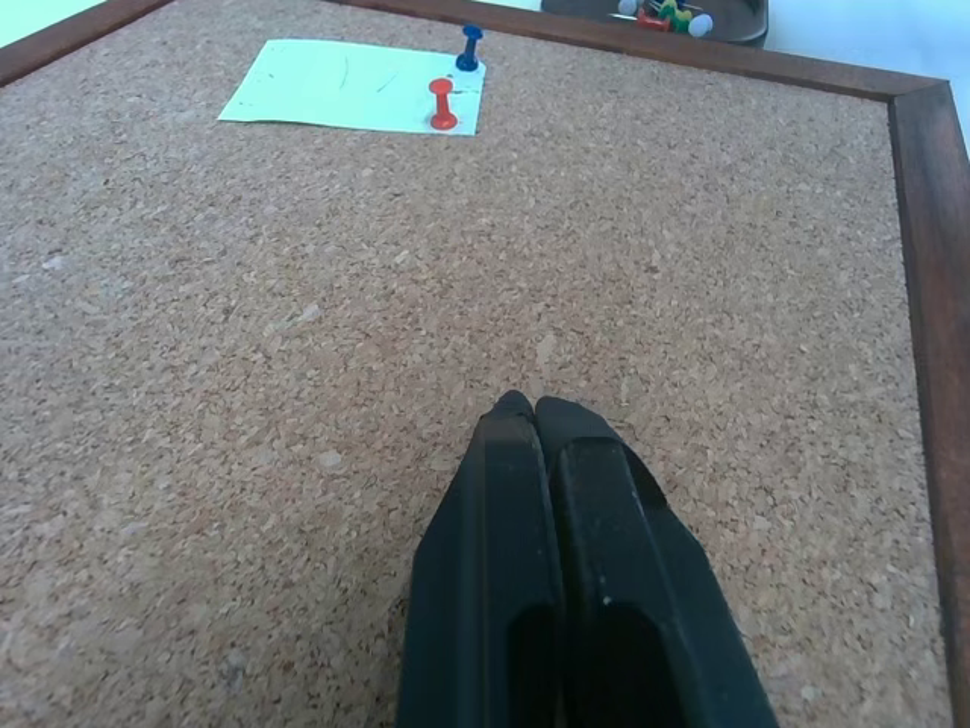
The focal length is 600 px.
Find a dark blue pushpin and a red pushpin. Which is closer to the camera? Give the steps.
Dark blue pushpin: pixel (472, 46), depth ~ 19.4 cm
Red pushpin: pixel (443, 105), depth ~ 16.9 cm
Depths: 16.9 < 19.4
Closer: red pushpin
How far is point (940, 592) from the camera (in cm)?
9.1
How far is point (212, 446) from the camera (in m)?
0.103
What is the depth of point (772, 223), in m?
0.148
